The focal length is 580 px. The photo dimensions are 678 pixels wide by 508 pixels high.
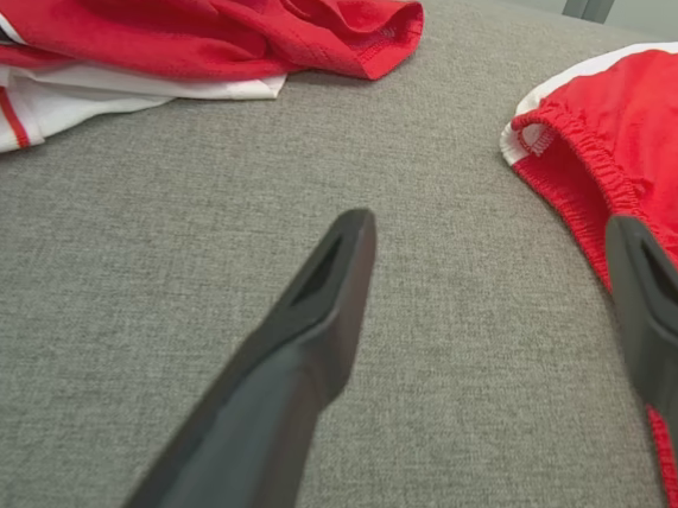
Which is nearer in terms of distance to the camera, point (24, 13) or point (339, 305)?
point (339, 305)

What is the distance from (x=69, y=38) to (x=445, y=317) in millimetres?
161

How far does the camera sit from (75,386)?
0.175 m

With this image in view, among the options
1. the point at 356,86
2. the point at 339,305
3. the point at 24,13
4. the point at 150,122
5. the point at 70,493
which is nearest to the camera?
the point at 339,305

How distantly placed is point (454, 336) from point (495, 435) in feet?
0.112

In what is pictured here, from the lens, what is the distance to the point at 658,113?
0.264 m

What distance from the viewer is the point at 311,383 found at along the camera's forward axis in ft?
0.274

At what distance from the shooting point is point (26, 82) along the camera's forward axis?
9.00 inches

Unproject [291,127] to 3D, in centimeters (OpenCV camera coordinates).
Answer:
(-1.9, -5.3, 24.9)

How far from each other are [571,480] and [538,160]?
0.133 metres

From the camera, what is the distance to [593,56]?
13.40 inches

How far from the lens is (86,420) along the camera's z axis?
0.170 metres

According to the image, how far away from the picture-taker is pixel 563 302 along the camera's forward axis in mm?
204

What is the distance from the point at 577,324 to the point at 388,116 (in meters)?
0.125

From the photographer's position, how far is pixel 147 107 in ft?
0.808

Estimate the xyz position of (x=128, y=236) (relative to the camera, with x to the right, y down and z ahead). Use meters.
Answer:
(-0.066, -0.006, 0.206)

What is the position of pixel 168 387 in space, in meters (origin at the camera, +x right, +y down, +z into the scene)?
(-0.046, 0.036, 0.176)

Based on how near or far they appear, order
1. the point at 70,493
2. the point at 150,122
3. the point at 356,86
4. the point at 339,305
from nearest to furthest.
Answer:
the point at 339,305 < the point at 70,493 < the point at 150,122 < the point at 356,86

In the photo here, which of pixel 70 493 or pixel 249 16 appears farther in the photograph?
pixel 249 16

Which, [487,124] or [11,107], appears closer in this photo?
[11,107]

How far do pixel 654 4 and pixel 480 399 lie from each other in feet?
2.306

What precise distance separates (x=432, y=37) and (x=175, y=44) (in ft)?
0.492

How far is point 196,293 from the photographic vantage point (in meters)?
0.195
